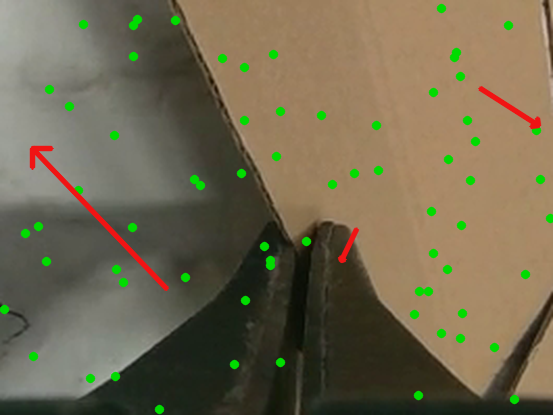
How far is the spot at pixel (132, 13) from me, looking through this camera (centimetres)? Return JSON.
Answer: {"estimate_cm": 13.6}
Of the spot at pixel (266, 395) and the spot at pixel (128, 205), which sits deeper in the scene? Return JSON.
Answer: {"estimate": "spot at pixel (128, 205)"}
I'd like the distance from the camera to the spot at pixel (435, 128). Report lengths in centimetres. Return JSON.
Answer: {"estimate_cm": 20.3}
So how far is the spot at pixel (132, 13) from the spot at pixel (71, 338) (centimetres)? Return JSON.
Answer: {"estimate_cm": 5.2}
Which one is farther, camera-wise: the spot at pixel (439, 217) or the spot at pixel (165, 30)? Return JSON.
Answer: {"estimate": "spot at pixel (439, 217)"}
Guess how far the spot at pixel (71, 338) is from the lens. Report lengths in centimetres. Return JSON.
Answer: {"estimate_cm": 14.8}
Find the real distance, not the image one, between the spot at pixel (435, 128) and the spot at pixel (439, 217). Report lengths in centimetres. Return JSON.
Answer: {"estimate_cm": 2.4}
